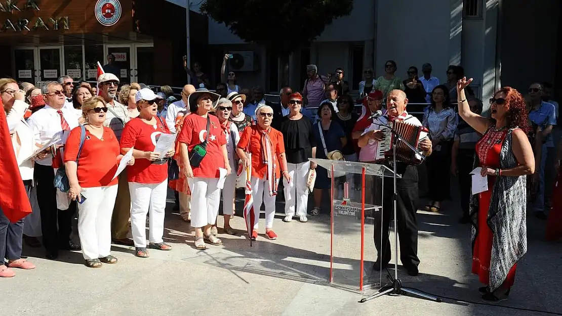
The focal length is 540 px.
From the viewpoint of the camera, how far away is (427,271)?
5.70 meters

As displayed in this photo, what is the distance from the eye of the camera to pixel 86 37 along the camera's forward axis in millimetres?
17672

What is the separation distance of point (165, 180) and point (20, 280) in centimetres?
178

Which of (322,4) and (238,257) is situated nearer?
(238,257)

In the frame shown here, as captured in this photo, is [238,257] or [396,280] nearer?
[396,280]

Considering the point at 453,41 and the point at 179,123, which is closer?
the point at 179,123

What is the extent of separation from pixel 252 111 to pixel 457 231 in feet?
13.3

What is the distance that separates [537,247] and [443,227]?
1.30 meters

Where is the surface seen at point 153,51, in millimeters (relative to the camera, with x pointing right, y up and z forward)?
(-4238, 3542, 17859)

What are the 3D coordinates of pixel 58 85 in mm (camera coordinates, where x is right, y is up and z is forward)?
(-2459, 800, 5953)

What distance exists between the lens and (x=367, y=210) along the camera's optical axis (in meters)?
4.95

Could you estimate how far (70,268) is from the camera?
5.66m

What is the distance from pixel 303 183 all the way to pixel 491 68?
334 inches

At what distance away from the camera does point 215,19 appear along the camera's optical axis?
46.6 feet

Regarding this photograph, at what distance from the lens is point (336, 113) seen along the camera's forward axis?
8.79 meters

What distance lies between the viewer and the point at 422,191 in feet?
32.1

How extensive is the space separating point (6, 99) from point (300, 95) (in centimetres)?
376

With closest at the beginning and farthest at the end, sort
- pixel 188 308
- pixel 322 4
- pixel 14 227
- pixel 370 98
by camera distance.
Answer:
pixel 188 308 → pixel 14 227 → pixel 370 98 → pixel 322 4

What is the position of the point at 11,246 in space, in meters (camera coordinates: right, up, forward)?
(-2.75, -0.90, 5.50)

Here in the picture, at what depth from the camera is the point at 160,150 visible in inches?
230

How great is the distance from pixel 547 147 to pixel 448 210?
199cm

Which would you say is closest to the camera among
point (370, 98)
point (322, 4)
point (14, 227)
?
point (14, 227)

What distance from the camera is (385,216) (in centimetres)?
541
